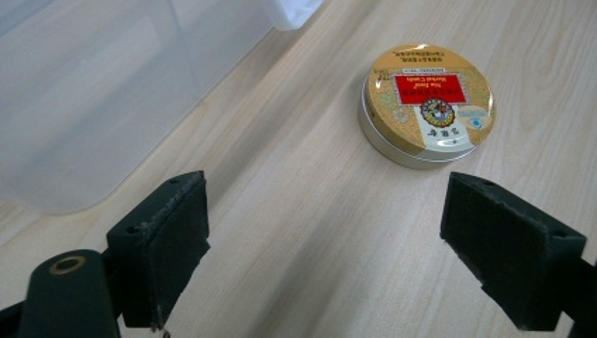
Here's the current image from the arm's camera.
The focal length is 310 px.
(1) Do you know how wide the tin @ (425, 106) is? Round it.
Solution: The estimated width of the tin @ (425, 106) is 7 cm.
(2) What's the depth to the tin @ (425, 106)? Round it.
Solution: The tin @ (425, 106) appears at a camera distance of 16 cm.
